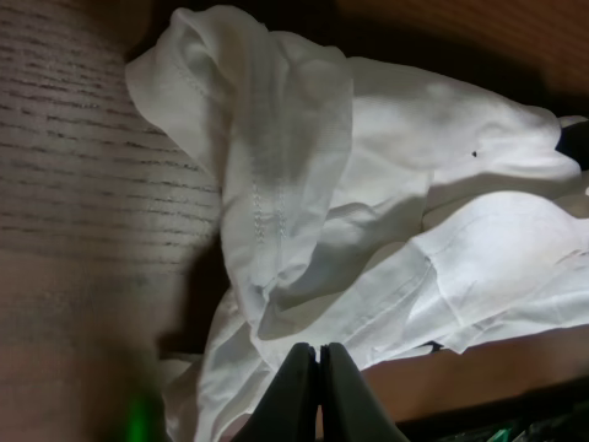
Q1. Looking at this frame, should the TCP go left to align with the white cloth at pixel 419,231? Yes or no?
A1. No.

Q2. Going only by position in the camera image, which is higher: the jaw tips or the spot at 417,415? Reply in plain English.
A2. The jaw tips are higher in the camera image.

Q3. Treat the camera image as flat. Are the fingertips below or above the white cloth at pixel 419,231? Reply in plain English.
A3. The fingertips appear below the white cloth at pixel 419,231 in the camera image.

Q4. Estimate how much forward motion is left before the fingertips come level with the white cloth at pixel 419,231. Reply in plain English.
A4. Projected onto the approach axis, the distance from the fingertips to the white cloth at pixel 419,231 comes to 7.8 cm.

